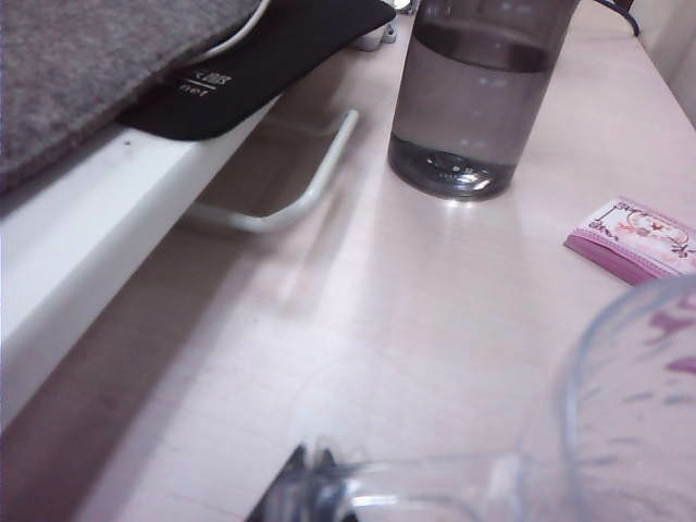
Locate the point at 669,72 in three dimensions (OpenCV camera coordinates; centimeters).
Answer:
(30.7, -18.7, 48.6)

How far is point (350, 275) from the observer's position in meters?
0.21

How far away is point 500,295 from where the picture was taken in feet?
0.68

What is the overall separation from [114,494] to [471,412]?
0.355 feet

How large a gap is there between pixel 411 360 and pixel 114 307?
10.8 centimetres

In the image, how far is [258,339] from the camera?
0.576 feet

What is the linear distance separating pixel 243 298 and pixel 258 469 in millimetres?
67

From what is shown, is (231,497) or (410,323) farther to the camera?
(410,323)

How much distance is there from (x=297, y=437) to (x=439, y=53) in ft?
0.57

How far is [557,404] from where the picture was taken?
17.1cm

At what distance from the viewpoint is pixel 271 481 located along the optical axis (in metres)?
0.14

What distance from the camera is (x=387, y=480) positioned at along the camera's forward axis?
0.474 ft

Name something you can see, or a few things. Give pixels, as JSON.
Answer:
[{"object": "mug wall", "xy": [636, 413]}]

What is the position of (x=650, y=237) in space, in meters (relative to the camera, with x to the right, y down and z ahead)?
(0.139, -0.012, 0.235)

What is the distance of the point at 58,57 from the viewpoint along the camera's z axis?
0.15 meters

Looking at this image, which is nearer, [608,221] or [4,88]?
[4,88]

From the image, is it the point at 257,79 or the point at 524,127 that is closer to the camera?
the point at 257,79

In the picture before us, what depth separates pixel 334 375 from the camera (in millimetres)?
169
